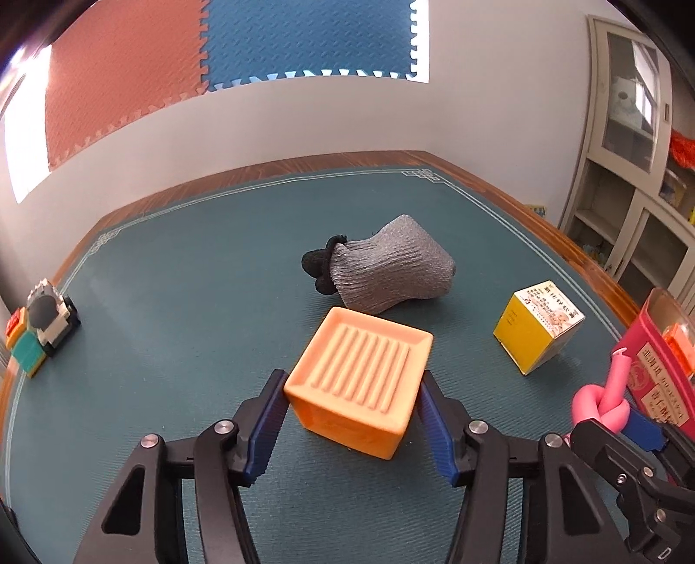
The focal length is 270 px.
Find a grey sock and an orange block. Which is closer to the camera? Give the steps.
Grey sock: at (396, 265), depth ≈ 18.1 cm
Orange block: at (353, 384), depth ≈ 10.9 cm
Comparison: 10.9 < 18.1
Answer: orange block
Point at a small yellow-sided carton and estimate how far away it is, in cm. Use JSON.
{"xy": [539, 320], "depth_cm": 14.1}
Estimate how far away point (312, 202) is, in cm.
36.6
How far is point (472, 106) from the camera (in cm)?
59.8
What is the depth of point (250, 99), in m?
0.470
